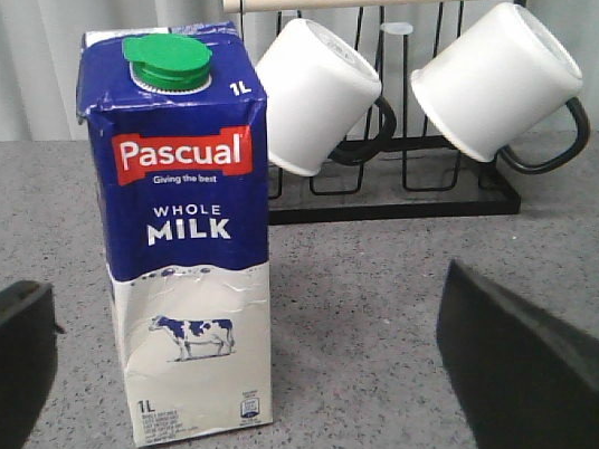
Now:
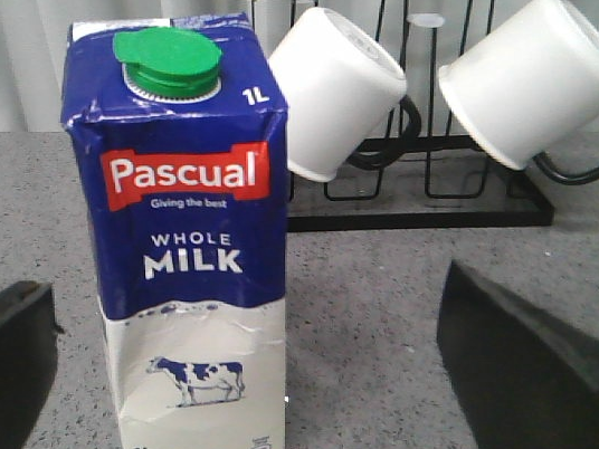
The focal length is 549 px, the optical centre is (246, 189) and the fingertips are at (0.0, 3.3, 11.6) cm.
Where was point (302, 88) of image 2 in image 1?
[286, 91]
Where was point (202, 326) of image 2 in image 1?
[197, 287]
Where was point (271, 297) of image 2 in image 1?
[255, 261]
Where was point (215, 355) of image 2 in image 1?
[208, 313]
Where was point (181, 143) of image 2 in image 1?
[178, 128]
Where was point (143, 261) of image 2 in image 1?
[146, 230]
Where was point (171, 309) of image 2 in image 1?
[170, 273]
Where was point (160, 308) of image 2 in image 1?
[160, 271]
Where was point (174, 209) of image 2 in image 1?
[172, 184]
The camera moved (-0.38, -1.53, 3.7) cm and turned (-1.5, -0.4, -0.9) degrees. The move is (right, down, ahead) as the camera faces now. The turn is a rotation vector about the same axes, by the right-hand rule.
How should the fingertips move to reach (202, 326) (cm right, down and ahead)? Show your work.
In image 1: (197, 287)
Lens distortion: small
Corrected for the turn = (197, 287) rotated by (1.5, 0.4, 0.9) degrees = (200, 271)
Disparity in y = 271 − 326 = -55 px
Pixels from centre = 271 − 189 = 82 px
Depth = (focal length × move down − pixels from centre × move ahead) ÷ disparity = (549 × (-1.53) − 82 × 3.7) ÷ (-55) = (-839.97 − 303.4) ÷ (-55) = -1143.37 ÷ (-55) = 20.8 cm
Right of the camera = (x − centre x) × depth ÷ focal length = (202 − 246) × 20.8 ÷ 549 = -1.7 cm
Down from the camera = (y − centre y) × depth ÷ focal length = (326 − 189) × 20.8 ÷ 549 = 5.2 cm
Offset = (right, down, depth) − fingertips = (-1.7, 5.2, 20.8) − (0.0, 3.3, 11.6) = (-1.7, 1.9, 9.2) cm
Between the fingers? no
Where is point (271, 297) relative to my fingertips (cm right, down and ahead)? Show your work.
In image 1: (255, 261)
Lens distortion: small
Corrected for the turn = (255, 261) rotated by (1.5, 0.4, 0.9) degrees = (258, 247)
Disparity in y = 247 − 297 = -50 px
Pixels from centre = 247 − 189 = 58 px
Depth = (focal length × move down − pixels from centre × move ahead) ÷ disparity = (549 × (-1.53) − 58 × 3.7) ÷ (-50) = (-839.97 − 214.6) ÷ (-50) = -1054.57 ÷ (-50) = 21.1 cm
Right of the camera = (x − centre x) × depth ÷ focal length = (271 − 246) × 21.1 ÷ 549 = 1.0 cm
Down from the camera = (y − centre y) × depth ÷ focal length = (297 − 189) × 21.1 ÷ 549 = 4.2 cm
Offset = (right, down, depth) − fingertips = (1.0, 4.2, 21.1) − (0.0, 3.3, 11.6) = (1.0, 0.9, 9.5) cm
Between the fingers? no
